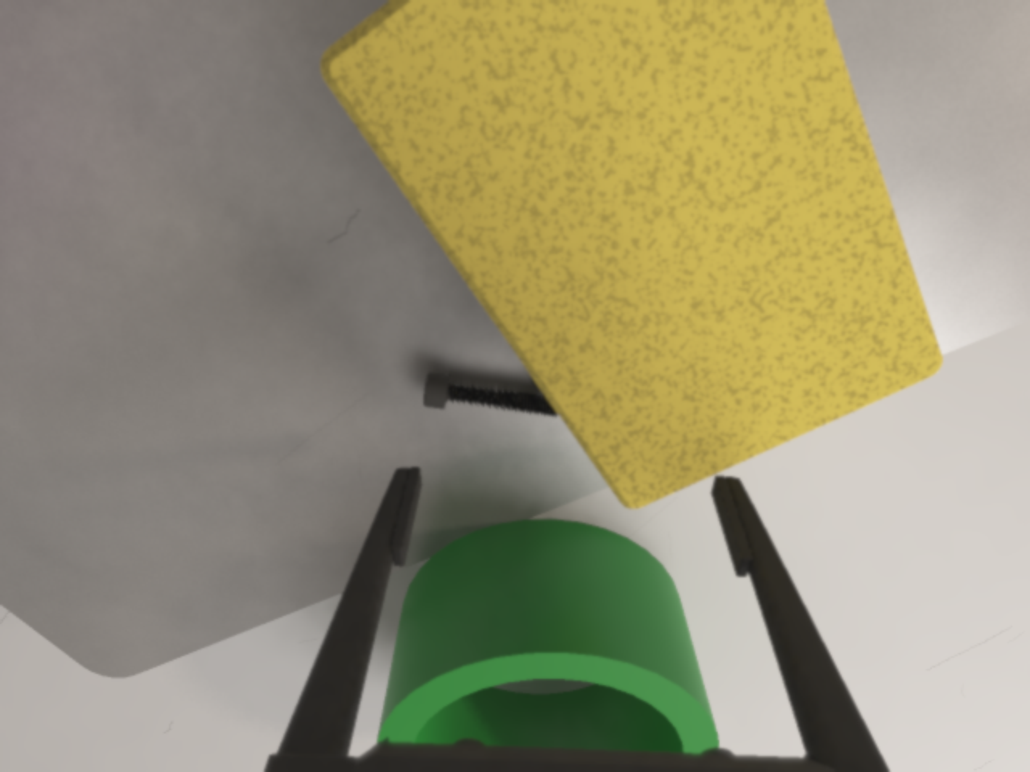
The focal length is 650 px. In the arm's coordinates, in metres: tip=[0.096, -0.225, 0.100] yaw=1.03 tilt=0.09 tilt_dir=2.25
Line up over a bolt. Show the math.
Bolt: pixel (502, 399)
Spot straight below the gripper: (561, 431)
Offset right in the image ≈ -0.015 m
Offset up in the image ≈ 0.014 m
Image right, in the arm's axes = (cos(yaw), sin(yaw)) = (cos(1.03), sin(1.03)) = (0.515, 0.857)
Image up, in the arm's axes = (-sin(yaw), cos(yaw)) = (-0.857, 0.515)
Move = offset right * image right + offset up * image up = -0.015 * (0.515, 0.857) + 0.014 * (-0.857, 0.515) = (-0.020, -0.006) m
Target = tip + move = (0.096, -0.225) + (-0.020, -0.006) = (0.076, -0.231) m
Distance to move = sqrt((-0.020)^2 + (-0.006)^2) = 0.021 m
Lined up before moving (within 0.02 m)? 0.021 >= 0.02, so no
